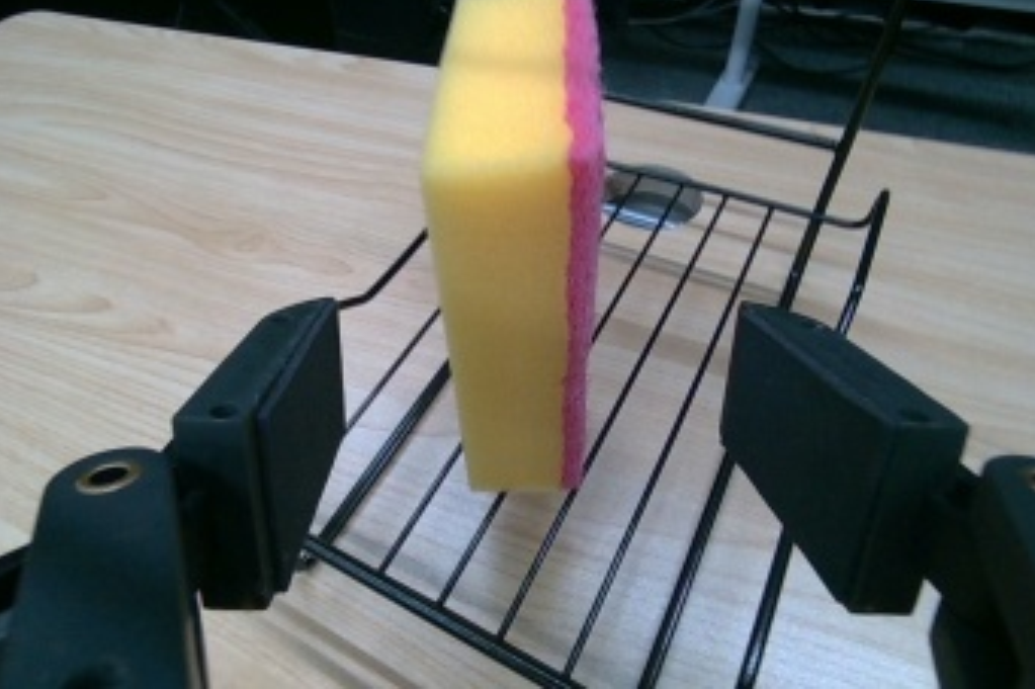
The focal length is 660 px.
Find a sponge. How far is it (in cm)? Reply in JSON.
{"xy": [511, 174], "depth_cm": 10.5}
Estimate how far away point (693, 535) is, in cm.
20.6
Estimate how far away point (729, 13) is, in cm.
172.5
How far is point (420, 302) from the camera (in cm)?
28.6
